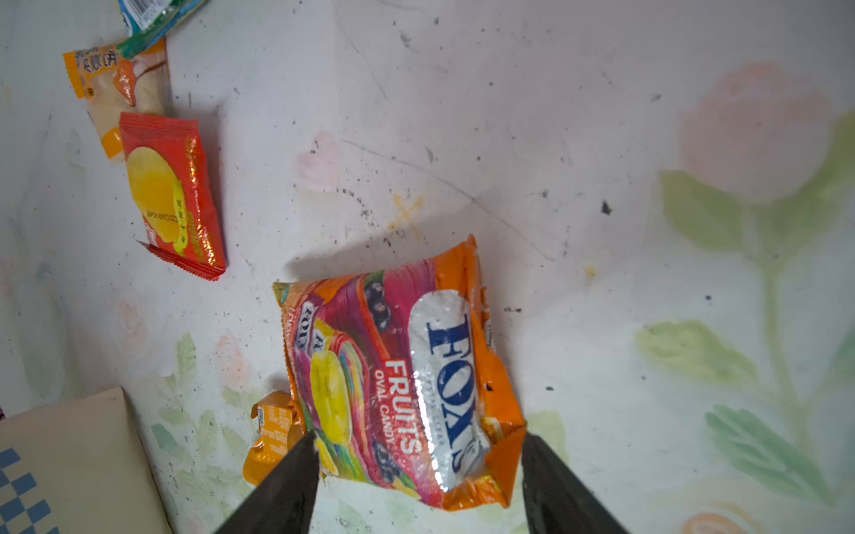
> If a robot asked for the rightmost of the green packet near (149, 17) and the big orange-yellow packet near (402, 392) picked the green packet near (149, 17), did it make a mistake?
yes
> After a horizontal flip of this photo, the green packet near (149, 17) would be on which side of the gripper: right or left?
right
